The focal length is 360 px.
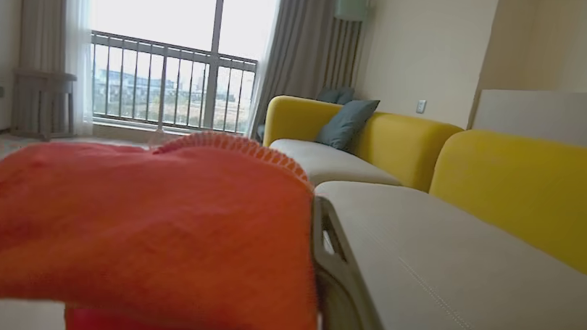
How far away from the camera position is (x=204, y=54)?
370.1 centimetres

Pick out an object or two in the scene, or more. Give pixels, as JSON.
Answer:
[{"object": "red garment", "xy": [146, 232]}]

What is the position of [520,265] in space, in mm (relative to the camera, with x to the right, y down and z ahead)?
(552, 245, 852)

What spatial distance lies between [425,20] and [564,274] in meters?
2.135

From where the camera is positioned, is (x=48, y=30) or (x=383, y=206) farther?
(x=48, y=30)

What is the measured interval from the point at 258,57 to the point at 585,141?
10.364 ft

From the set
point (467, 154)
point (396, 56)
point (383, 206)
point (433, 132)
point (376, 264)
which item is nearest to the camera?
point (376, 264)

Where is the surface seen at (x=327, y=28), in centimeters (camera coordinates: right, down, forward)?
(35.4, -139.1, 358.6)

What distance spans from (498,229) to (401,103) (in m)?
1.614

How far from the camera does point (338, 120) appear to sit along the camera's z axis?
256.2 cm

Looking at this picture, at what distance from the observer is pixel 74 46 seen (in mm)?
3090

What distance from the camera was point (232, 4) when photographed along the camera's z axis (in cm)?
374.0

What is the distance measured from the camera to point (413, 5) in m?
2.706

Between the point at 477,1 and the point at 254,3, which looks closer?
the point at 477,1

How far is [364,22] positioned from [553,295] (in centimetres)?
335.5

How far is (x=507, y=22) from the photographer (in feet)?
6.095

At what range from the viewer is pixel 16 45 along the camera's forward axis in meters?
2.889

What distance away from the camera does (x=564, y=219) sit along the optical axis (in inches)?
40.14
